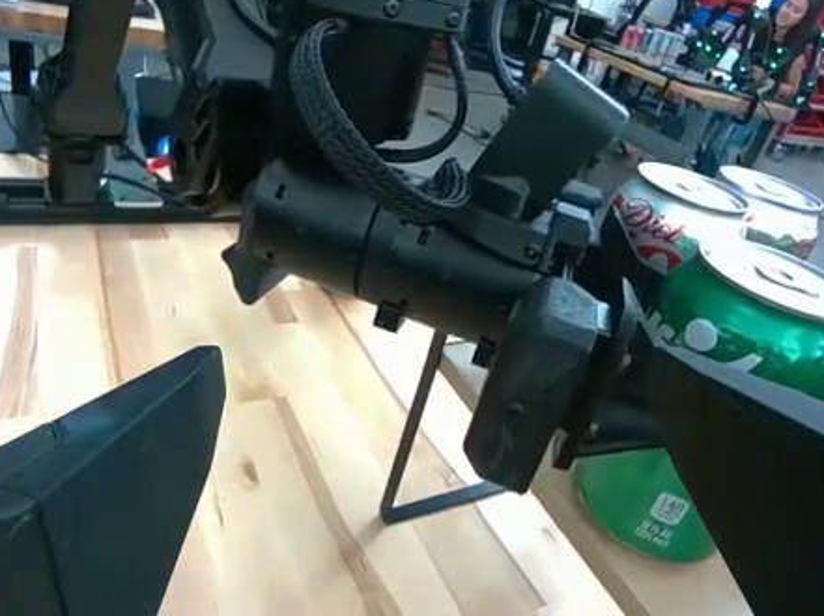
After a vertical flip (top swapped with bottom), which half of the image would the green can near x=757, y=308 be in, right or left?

right

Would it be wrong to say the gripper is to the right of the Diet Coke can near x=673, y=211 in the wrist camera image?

yes

